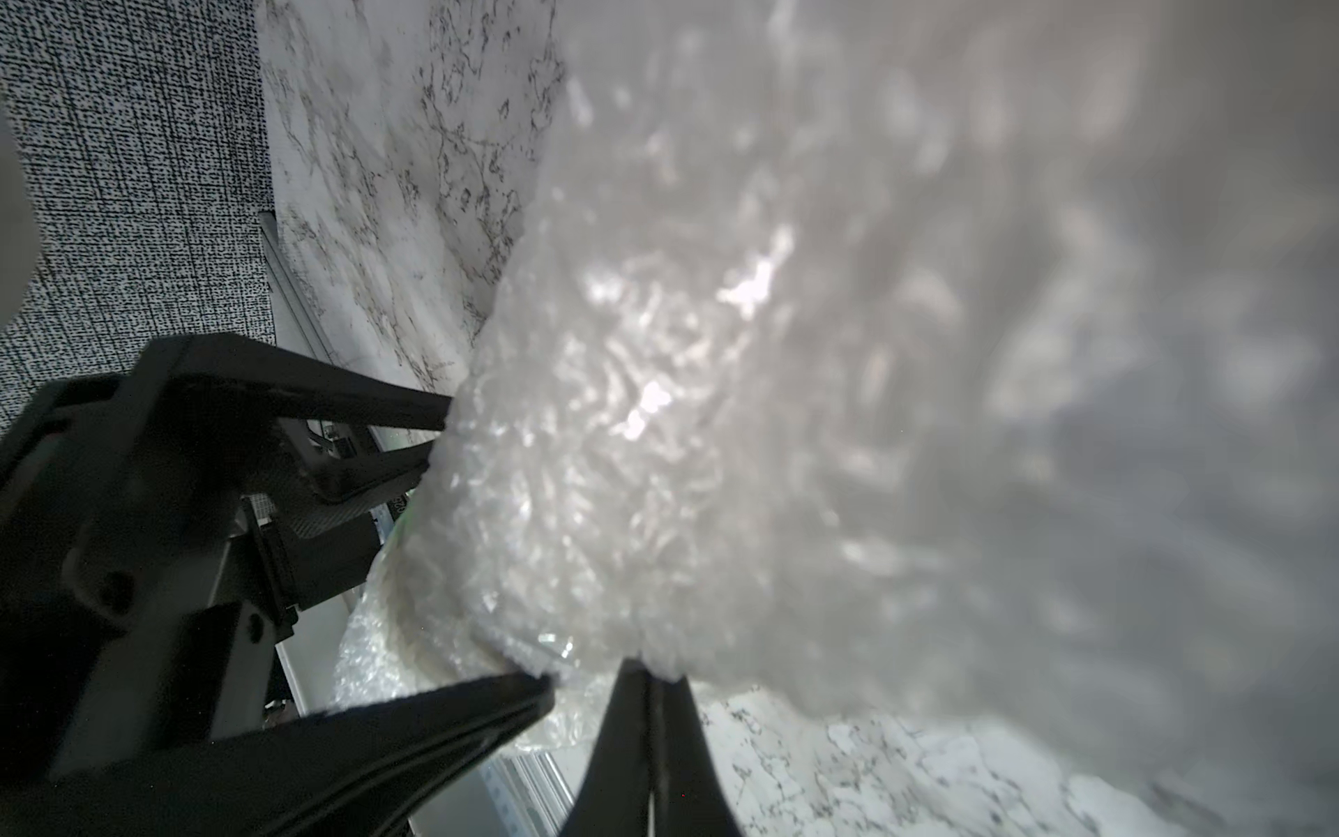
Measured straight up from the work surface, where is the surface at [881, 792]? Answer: It's 0.0 cm up.
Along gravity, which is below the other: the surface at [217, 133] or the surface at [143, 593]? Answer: It's the surface at [217, 133].
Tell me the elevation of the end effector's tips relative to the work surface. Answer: The drop is 4.0 cm.
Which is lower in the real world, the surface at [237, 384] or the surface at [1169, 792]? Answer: The surface at [1169, 792] is lower.
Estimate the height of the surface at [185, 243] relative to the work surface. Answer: Its height is 5.9 cm.
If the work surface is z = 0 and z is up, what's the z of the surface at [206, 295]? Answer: It's 5.2 cm up.
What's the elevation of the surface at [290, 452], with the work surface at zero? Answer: Its height is 7.7 cm.
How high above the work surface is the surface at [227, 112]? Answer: It's 1.7 cm up.
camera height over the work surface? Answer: It's 9.5 cm up.
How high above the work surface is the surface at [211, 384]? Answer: Its height is 8.9 cm.
